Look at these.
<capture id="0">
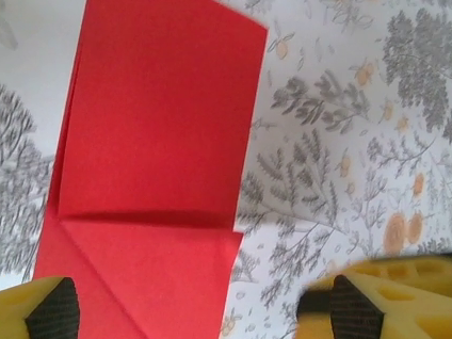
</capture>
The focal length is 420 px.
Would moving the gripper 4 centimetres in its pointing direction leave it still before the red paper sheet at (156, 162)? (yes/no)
yes
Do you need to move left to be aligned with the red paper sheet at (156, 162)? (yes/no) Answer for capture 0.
yes
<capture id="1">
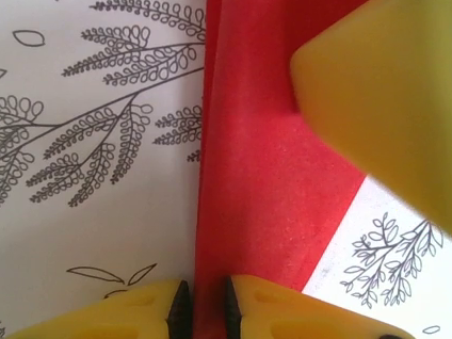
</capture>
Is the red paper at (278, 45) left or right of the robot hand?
right
